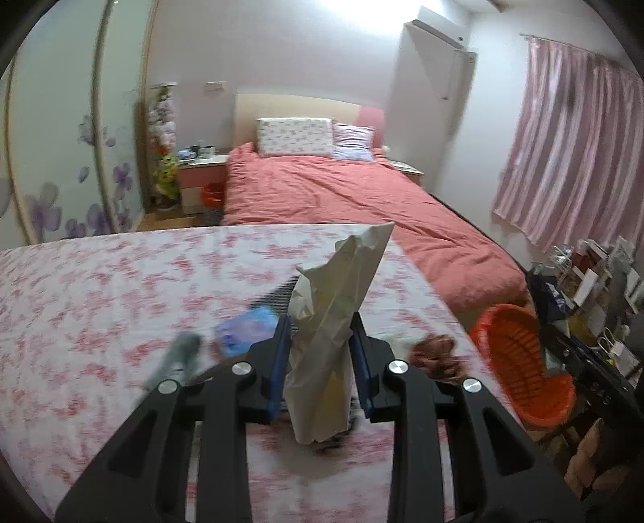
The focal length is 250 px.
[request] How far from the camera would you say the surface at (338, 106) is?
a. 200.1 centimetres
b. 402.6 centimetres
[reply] a.
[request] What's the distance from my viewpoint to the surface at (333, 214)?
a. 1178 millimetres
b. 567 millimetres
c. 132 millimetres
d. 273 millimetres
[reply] a.
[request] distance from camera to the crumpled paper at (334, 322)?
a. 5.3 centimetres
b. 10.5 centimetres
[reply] b.
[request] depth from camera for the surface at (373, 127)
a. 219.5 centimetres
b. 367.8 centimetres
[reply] a.
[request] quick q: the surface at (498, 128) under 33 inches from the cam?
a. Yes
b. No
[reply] b.
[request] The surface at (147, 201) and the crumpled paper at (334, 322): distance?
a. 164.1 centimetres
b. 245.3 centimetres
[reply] b.
